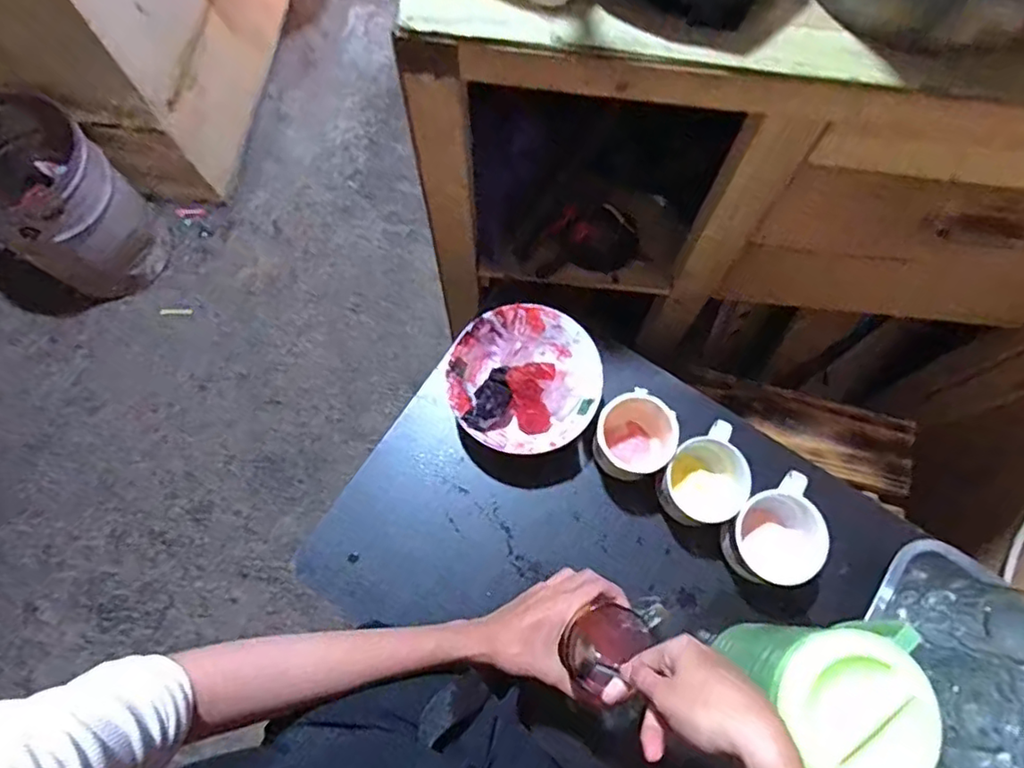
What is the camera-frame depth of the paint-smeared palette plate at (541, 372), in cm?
64.1
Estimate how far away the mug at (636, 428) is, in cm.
62.8
